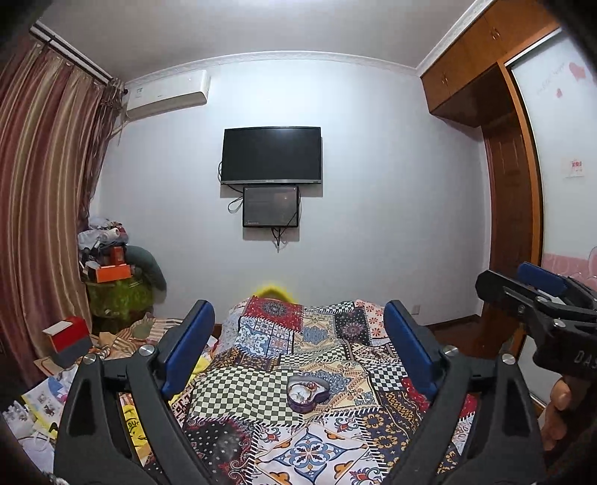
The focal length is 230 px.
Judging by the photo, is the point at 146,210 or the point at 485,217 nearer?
the point at 146,210

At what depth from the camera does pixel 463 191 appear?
1.71 meters

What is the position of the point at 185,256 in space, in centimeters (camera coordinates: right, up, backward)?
(-89.6, -12.2, -164.5)

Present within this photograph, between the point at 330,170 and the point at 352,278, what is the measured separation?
83.6 centimetres

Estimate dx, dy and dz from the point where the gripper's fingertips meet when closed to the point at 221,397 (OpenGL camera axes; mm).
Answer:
(-175, -317, -273)

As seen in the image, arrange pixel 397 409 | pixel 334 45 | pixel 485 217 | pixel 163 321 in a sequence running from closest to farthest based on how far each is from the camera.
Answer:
pixel 397 409
pixel 163 321
pixel 334 45
pixel 485 217

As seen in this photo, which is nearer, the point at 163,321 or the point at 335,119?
the point at 163,321

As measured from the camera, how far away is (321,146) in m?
1.57

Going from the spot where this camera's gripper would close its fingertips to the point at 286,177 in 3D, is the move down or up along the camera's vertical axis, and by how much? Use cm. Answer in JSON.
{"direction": "up", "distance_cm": 47.5}

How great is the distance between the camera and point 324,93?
1609 mm

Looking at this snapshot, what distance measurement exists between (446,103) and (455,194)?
82.9 cm

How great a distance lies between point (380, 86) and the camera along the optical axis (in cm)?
162.1

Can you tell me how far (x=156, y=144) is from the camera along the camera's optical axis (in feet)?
5.18

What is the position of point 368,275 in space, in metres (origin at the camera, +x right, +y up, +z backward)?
(0.539, -0.275, -1.722)

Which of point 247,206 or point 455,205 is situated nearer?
point 247,206

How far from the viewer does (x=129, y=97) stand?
4.590 ft

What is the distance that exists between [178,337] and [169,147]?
199.9cm

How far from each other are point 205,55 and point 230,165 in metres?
1.21

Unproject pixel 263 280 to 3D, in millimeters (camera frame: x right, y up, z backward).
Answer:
(-270, -301, -1690)

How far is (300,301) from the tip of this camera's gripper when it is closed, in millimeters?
1642

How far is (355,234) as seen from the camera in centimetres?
169.1

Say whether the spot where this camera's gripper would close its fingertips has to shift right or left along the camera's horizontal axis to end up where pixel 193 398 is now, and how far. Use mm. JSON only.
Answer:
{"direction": "left", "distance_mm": 248}

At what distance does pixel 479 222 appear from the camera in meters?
1.74

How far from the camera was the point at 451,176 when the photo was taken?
169.4 cm

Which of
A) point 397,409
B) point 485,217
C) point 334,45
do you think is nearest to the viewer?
point 397,409

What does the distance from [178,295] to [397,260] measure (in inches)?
71.29

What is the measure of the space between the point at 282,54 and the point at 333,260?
1.88 m
